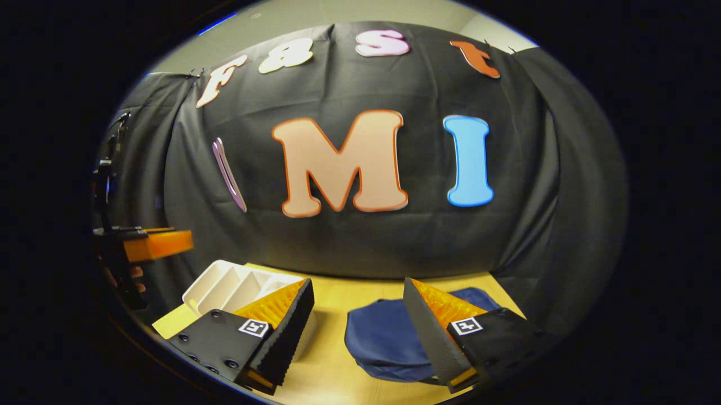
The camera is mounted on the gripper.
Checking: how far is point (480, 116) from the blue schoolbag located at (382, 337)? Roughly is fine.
702mm
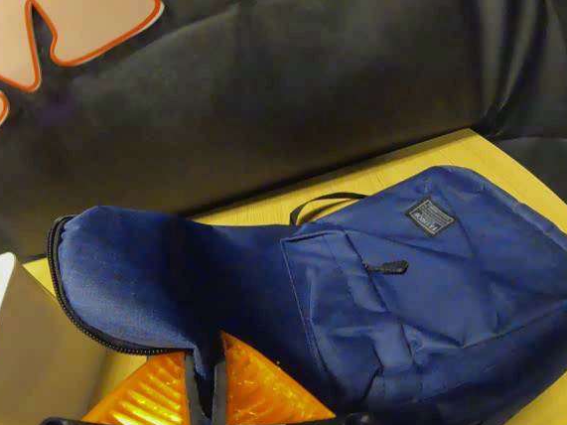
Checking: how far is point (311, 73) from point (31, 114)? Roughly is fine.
346mm
